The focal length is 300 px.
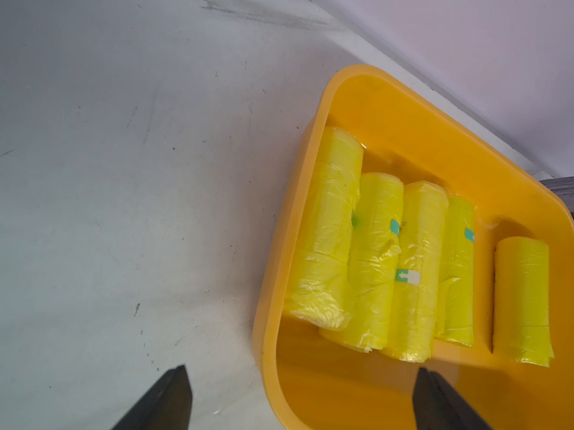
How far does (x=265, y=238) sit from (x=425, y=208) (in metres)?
0.137

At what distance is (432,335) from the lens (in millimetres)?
234

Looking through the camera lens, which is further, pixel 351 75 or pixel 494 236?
pixel 494 236

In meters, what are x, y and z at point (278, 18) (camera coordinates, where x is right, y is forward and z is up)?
(-0.007, 0.291, 0.174)

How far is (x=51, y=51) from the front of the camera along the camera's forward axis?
213 mm

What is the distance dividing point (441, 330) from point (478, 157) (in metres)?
0.160

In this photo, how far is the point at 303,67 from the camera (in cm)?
29.3

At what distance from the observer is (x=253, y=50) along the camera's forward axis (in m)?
0.273

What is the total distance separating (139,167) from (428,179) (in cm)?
27.5

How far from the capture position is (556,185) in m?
0.362

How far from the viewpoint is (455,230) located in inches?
10.42

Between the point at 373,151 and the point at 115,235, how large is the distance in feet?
0.758

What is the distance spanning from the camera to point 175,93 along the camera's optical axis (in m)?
0.239

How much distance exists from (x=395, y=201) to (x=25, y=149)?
0.249 m

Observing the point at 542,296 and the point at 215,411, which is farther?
the point at 542,296

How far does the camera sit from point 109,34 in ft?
0.752

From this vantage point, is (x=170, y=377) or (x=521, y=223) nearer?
(x=170, y=377)

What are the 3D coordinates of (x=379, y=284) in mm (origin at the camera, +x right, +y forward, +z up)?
(69, 219, -48)

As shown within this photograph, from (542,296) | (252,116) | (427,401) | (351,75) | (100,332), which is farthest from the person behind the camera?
(542,296)

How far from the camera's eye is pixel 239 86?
26.2 cm

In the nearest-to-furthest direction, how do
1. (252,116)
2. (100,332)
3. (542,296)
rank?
(100,332), (252,116), (542,296)

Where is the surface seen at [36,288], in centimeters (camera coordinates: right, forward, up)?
(-14.2, 18.7, -4.0)

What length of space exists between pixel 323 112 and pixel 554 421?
363 millimetres
